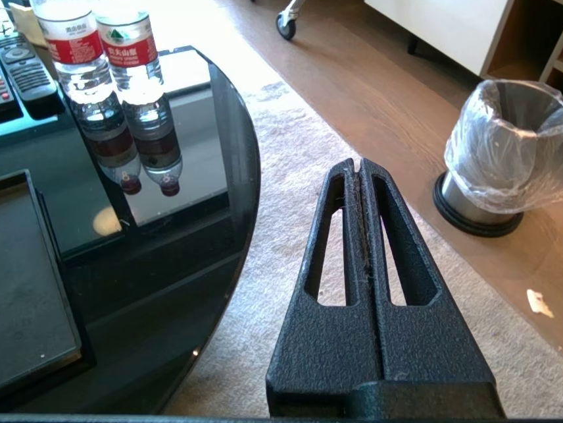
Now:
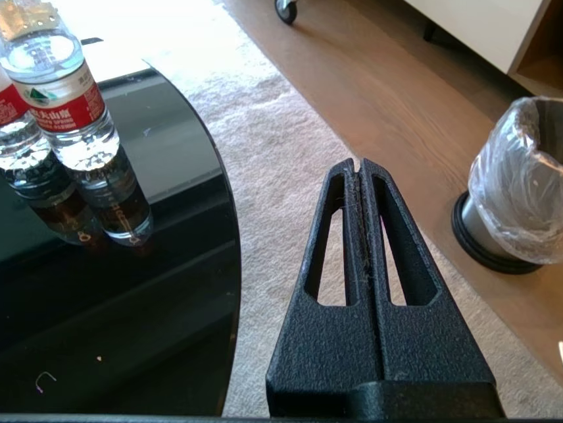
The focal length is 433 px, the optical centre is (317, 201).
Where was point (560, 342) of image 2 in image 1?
[528, 290]
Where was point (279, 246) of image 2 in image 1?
[282, 214]
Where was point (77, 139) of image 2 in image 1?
[138, 74]
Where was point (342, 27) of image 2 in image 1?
[336, 43]
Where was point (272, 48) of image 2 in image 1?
[274, 59]
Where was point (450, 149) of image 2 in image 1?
[432, 140]
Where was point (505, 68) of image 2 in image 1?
[477, 70]
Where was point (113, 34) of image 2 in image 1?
hidden
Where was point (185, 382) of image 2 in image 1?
[222, 228]
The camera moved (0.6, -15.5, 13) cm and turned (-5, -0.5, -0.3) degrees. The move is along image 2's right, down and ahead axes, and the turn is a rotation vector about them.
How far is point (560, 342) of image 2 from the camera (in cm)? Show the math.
Same point in image 1: (528, 290)
Lens distortion: small
Corrected for the turn = (528, 290) rotated by (5, 0.5, 0.3) degrees = (529, 253)
Shift in y = 253 - 342 = -89 px
Pixels from centre = 253 - 201 = 52 px
Depth = (focal length * move down - pixels from centre * move ahead) / shift = (433 * (-15.5) - 52 * 13) / (-89) = (-6711.5 - 676) / (-89) = -7387.5 / (-89) = 83.0 cm
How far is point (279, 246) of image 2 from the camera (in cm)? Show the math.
Same point in image 1: (282, 214)
Lens distortion: small
Corrected for the turn = (282, 214) rotated by (5, 0.5, 0.3) degrees = (286, 176)
Shift in y = 176 - 246 = -70 px
Pixels from centre = 176 - 201 = -25 px
Depth = (focal length * move down - pixels from centre * move ahead) / shift = (433 * (-15.5) - (-25) * 13) / (-70) = (-6711.5 - (-325)) / (-70) = -6386.5 / (-70) = 91.2 cm
